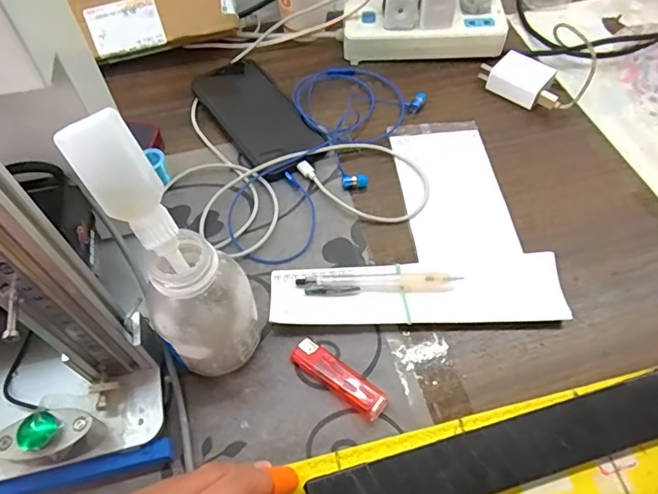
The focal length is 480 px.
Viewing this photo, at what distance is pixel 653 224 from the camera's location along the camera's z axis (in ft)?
1.477

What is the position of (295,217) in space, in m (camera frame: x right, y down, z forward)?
(-0.032, -0.027, 0.452)

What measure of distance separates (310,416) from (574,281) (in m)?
0.253

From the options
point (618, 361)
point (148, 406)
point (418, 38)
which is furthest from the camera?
point (418, 38)

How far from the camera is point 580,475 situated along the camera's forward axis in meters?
0.318

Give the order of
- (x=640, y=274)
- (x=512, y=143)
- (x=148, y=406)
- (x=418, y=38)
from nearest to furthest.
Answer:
(x=148, y=406)
(x=640, y=274)
(x=512, y=143)
(x=418, y=38)

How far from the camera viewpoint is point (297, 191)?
46.8 cm

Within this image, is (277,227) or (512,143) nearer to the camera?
(277,227)

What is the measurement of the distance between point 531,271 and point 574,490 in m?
0.169

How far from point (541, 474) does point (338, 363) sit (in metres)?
0.155

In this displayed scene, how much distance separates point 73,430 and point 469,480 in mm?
256

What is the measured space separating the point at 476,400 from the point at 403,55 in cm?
40.6

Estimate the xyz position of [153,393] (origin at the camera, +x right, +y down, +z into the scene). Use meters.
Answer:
(-0.125, 0.104, 0.341)

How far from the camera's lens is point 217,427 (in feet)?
1.146

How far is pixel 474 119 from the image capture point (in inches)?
20.75

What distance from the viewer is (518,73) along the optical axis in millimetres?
527

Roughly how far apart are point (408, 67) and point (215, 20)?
0.752ft

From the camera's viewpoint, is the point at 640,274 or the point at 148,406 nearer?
the point at 148,406

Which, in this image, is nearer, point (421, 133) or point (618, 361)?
point (618, 361)

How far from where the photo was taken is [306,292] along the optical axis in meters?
0.403

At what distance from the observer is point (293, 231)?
0.443 meters

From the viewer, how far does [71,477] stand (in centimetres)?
31.9

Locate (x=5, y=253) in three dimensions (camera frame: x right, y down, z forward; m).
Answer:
(-0.143, 0.003, 0.212)
